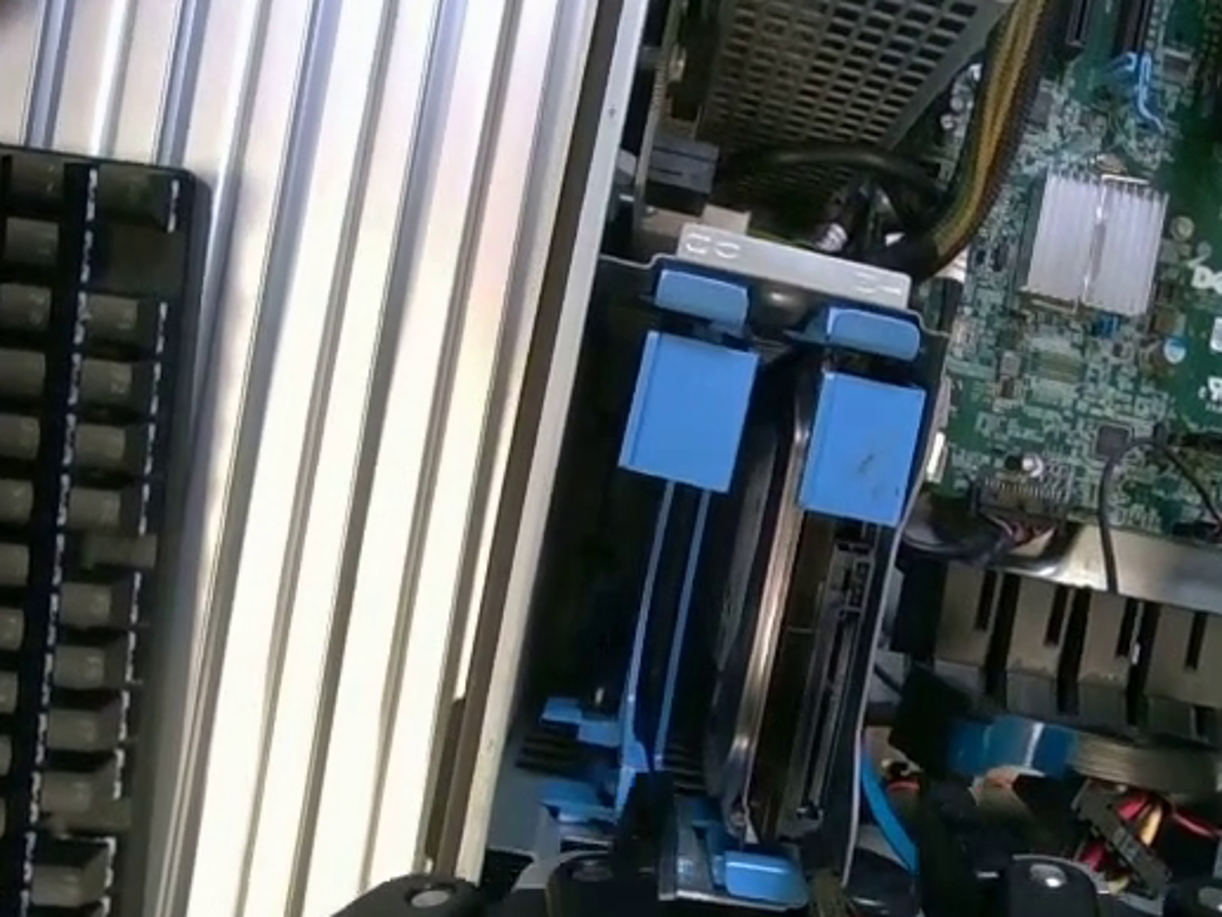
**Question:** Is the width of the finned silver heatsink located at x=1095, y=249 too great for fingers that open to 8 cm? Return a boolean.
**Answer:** False

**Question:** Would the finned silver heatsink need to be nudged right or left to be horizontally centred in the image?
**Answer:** Left

